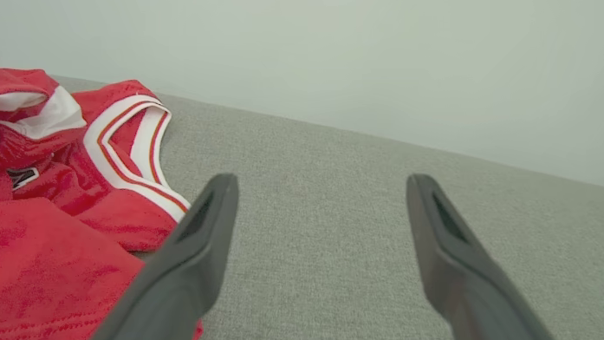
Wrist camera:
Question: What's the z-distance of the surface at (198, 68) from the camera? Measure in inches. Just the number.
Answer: 20.8

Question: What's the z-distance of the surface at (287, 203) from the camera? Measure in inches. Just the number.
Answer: 12.6

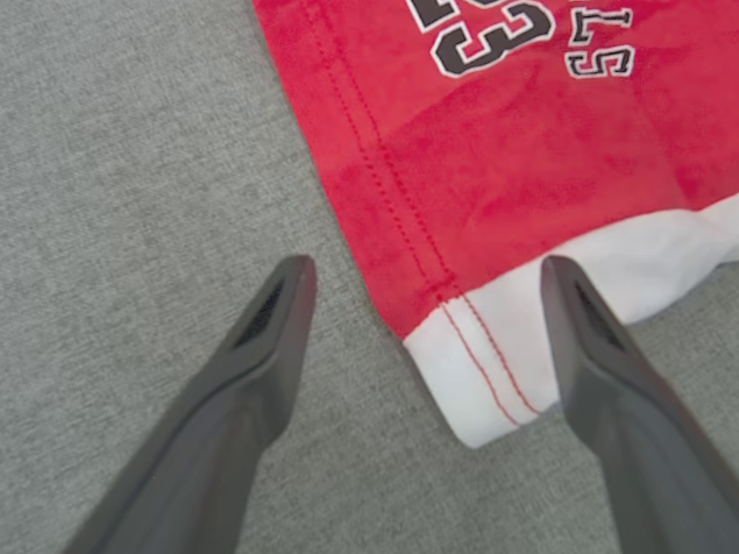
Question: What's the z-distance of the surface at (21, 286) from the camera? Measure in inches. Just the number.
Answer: 5.0

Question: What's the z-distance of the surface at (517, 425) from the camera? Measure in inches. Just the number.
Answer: 4.7

